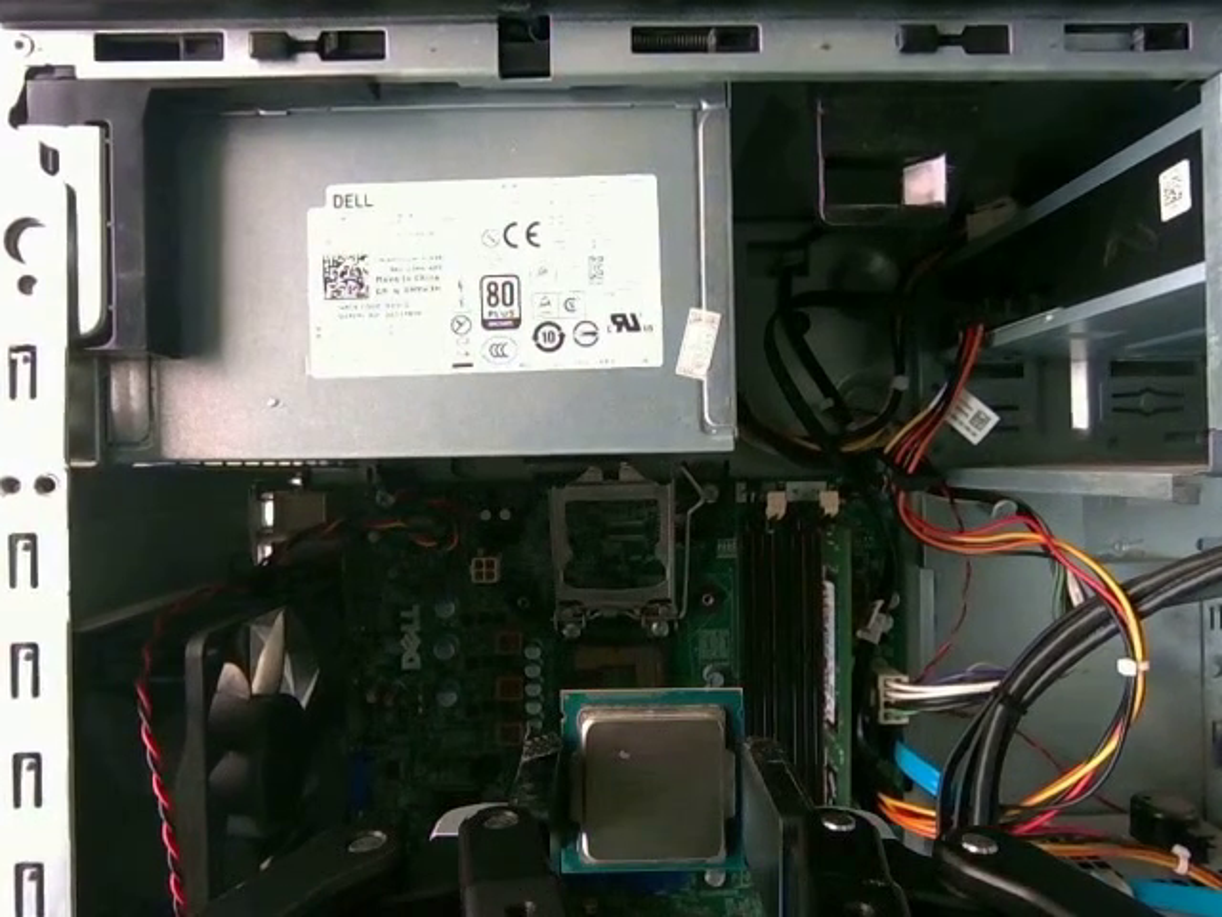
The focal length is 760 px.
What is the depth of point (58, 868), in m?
0.151
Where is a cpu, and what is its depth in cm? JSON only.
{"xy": [650, 784], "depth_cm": 15.1}
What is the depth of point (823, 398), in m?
0.318
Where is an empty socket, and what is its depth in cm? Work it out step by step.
Pixel: (611, 554)
Opposite edges: (550, 547), (672, 543)
Span in pixels = √((672 − 550)² + (547 − 543)²) = 122 px
True span ≈ 5.0 cm
Distance = focal length × true span ÷ span in pixels = 760 × 5.0 ÷ 122 = 31.1 cm
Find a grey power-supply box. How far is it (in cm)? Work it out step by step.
Pixel: (442, 268)
Opposite edges: (180, 278), (730, 267)
Span in pixels = √((730 − 180)² + (278 − 267)²) = 550 px
True span ≈ 12.2 cm
Distance = focal length × true span ÷ span in pixels = 760 × 12.2 ÷ 550 = 16.9 cm
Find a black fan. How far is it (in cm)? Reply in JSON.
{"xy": [251, 726], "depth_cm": 20.0}
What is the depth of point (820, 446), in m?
0.297
